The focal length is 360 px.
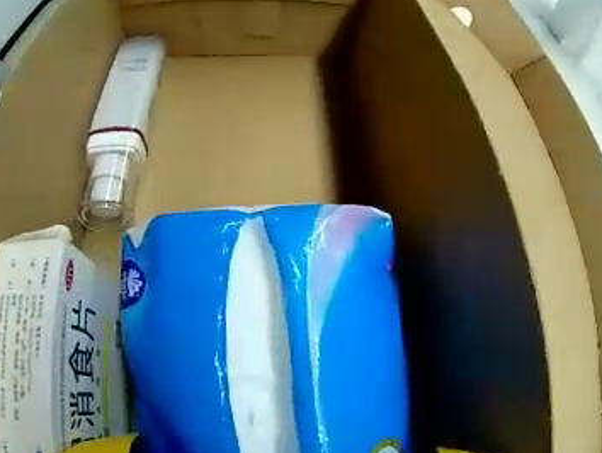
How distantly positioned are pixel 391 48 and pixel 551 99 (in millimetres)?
149

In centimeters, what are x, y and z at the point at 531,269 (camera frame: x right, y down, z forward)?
(6.1, 0.9, 8.0)

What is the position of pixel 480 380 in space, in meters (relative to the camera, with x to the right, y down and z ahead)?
(0.055, 0.044, 0.091)

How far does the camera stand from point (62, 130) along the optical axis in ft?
0.422

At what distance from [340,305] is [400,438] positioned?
0.145 feet

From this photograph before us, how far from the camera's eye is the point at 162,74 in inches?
7.89

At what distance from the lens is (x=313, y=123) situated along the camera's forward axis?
19.8 centimetres

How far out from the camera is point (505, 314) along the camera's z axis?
87 millimetres

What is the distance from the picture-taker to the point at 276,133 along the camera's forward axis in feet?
0.624

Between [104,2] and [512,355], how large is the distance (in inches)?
9.54

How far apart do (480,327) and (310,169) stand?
116 mm

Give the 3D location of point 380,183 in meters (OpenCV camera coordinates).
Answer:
(0.036, -0.020, 0.162)

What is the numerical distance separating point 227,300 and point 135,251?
3.7 centimetres

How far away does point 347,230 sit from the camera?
4.36 inches

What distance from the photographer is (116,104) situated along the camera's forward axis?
15.5cm

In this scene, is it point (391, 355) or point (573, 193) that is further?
point (573, 193)

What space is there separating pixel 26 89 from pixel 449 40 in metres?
0.167

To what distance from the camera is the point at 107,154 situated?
146 mm

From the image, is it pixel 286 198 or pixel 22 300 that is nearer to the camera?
pixel 22 300

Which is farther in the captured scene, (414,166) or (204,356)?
(414,166)

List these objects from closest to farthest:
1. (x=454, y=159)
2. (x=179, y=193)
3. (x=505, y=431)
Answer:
(x=505, y=431)
(x=454, y=159)
(x=179, y=193)

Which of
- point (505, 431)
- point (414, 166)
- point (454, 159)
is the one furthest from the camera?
point (414, 166)

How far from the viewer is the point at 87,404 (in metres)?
0.086
